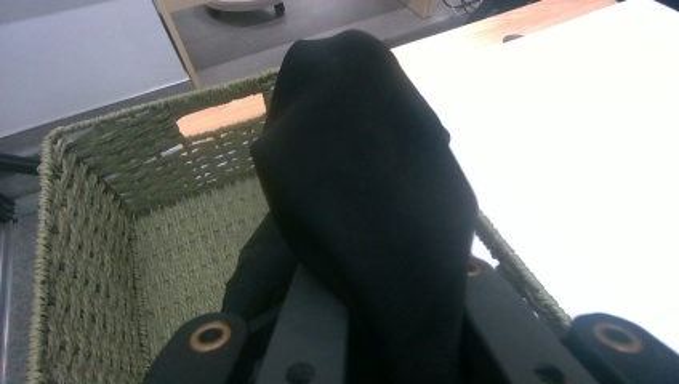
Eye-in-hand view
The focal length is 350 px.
Report the depth value at pixel (x=125, y=36). Measure in millimetres. -> 1163 mm
Please report the distance between the lens and pixel (x=96, y=333). Measure in millimetres. -> 223 mm
Pixel (x=660, y=44) and pixel (x=292, y=26): which of them is farther from the lens? -> pixel (x=292, y=26)
Tell me how far it is between pixel (x=125, y=36) and pixel (x=96, y=333). Measure in millimetres. -> 1260 mm
What's the z-distance of pixel (x=309, y=207) from the camera in millimetres? -> 70 mm
